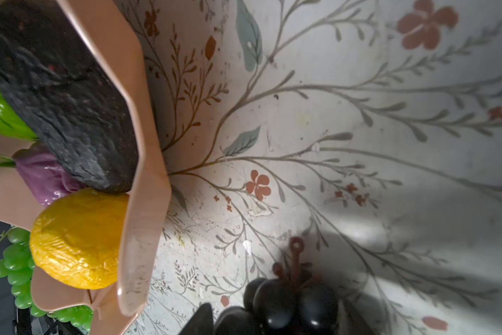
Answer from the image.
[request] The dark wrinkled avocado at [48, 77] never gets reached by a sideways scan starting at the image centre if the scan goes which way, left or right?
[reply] Right
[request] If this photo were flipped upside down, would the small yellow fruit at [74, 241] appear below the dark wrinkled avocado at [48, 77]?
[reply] No
